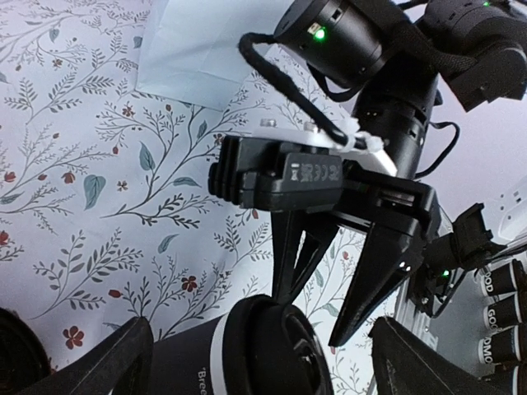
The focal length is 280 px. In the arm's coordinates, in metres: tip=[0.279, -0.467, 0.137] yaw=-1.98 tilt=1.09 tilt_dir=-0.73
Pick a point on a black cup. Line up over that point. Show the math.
Black cup: pixel (258, 350)
Going straight down, the gripper lands at: (242, 336)
Gap right in the picture: about 0.007 m
Gap up in the picture: about -0.006 m
Picture right, in the arm's axes = (cos(yaw), sin(yaw)) = (cos(-1.98), sin(-1.98)) = (-0.398, -0.917)
Picture up, in the arm's axes = (-sin(yaw), cos(yaw)) = (0.917, -0.398)
Move = gap right * picture right + gap up * picture up = 0.007 * (-0.398, -0.917) + (-0.006) * (0.917, -0.398) = (-0.008, -0.004) m
Target = tip + move = (0.279, -0.467) + (-0.008, -0.004) = (0.271, -0.471) m
Length of the move = sqrt((-0.008)^2 + (-0.004)^2) = 0.009 m
Lined up before the move (within 0.02 m)? 0.009 < 0.02, so yes
